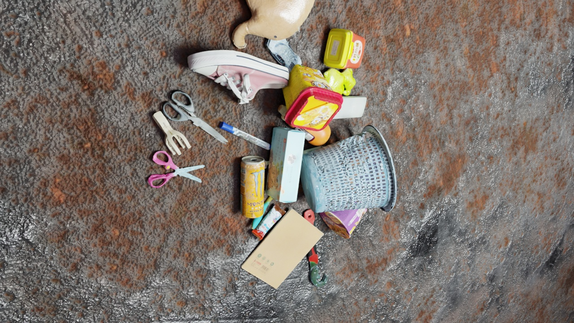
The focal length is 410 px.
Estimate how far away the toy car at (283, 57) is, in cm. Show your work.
Endpoints: (268, 39), (291, 70)
True size ≈ 8.9 cm
Size in the image = √((291 - 268)² + (70 - 39)²) = 39 px
Distance from the camera = focal length · true size / size in the image = 410 · 8.9 / 39 = 93.6 cm
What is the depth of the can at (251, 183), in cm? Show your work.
Endpoints: (253, 155), (251, 218)
True size ≈ 15.4 cm
Size in the image = √((253 - 251)² + (218 - 155)²) = 63 px
Distance from the camera = focal length · true size / size in the image = 410 · 15.4 / 63 = 100.2 cm
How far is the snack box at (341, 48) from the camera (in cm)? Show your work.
Endpoints: (325, 48), (364, 48)
True size ≈ 9.6 cm
Size in the image = 364 - 325 = 39 px
Distance from the camera = focal length · true size / size in the image = 410 · 9.6 / 39 = 100.9 cm
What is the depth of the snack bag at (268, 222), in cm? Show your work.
Endpoints: (280, 207), (255, 235)
True size ≈ 9.9 cm
Size in the image = √((280 - 255)² + (235 - 207)²) = 38 px
Distance from the camera = focal length · true size / size in the image = 410 · 9.9 / 38 = 106.8 cm
